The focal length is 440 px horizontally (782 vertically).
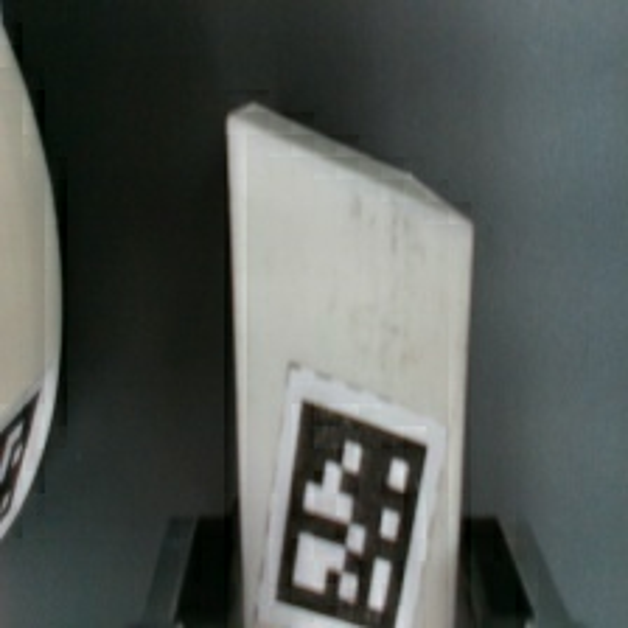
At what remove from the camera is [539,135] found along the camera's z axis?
0.101m

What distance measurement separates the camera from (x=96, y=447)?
107 mm

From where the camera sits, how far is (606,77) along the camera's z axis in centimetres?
9.9

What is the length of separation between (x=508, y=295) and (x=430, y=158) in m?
0.027

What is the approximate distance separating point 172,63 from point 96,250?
3.0 centimetres

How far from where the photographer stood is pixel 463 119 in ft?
0.327

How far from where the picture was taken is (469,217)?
0.103 meters

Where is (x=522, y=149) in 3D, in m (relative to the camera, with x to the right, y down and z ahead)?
(0.046, -0.020, 0.101)

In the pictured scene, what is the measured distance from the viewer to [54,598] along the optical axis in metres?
0.113

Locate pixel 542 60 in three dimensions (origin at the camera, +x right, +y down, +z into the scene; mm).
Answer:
(50, -31, 98)

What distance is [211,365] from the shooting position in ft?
0.345

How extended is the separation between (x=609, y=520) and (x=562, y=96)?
64mm

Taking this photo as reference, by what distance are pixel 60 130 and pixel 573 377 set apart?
0.406ft

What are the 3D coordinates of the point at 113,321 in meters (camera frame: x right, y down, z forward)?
(-0.047, 0.002, 0.103)

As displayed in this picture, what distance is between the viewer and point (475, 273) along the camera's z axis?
0.105 meters

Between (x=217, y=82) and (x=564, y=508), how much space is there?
4.13 inches

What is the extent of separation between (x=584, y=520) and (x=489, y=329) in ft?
0.135

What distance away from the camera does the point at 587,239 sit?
0.105m
